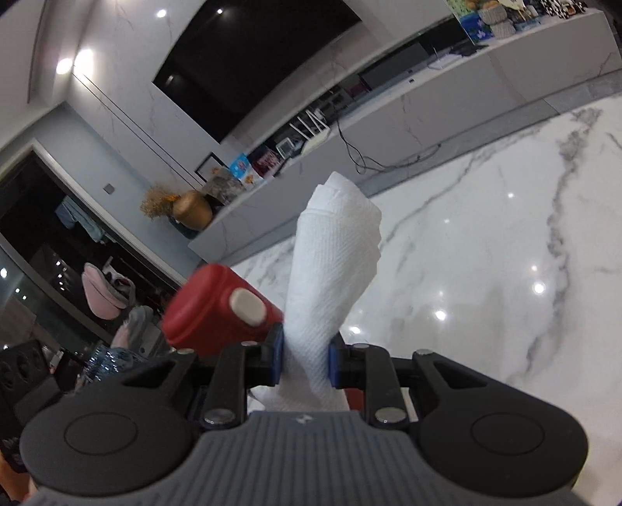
How far from the camera would you say point 315,88 is?
(A) 16.2 in
(B) 30.1 in
(C) 55.9 in
(D) 103.8 in
Answer: (C)
Say the depth of point 205,329.
(A) 14.8 in
(B) 5.8 in
(C) 23.7 in
(D) 9.3 in
Answer: (B)
Point 215,332 and point 167,208: which is further from the camera?
(A) point 167,208
(B) point 215,332
Answer: (A)
Determine whether point 392,279 is located at a distance greater than 20 in from the camera.
(A) Yes
(B) No
Answer: (B)
am i right that point 355,229 is further from camera than point 406,146
(A) No
(B) Yes
Answer: (A)
Between point 205,329 and point 167,208, what's the distance?
(A) 49.5 in
(B) 70.0 in
(C) 99.0 in
Answer: (C)
